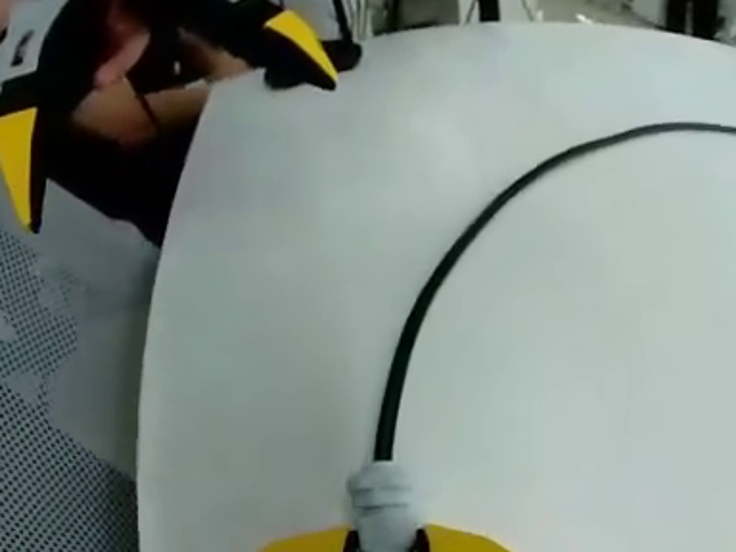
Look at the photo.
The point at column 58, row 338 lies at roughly 185 millimeters from the camera.
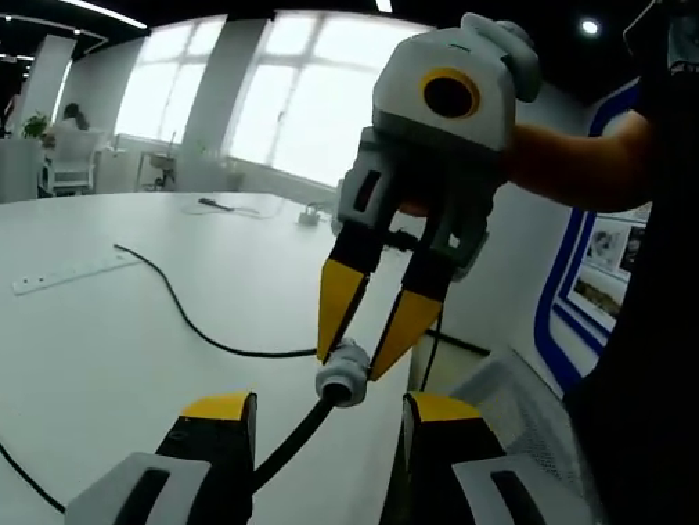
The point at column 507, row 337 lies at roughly 2274 millimeters from the camera.
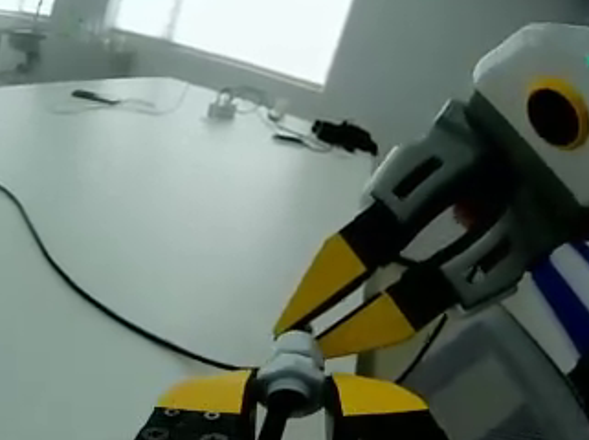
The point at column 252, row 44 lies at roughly 2396 millimeters from the camera.
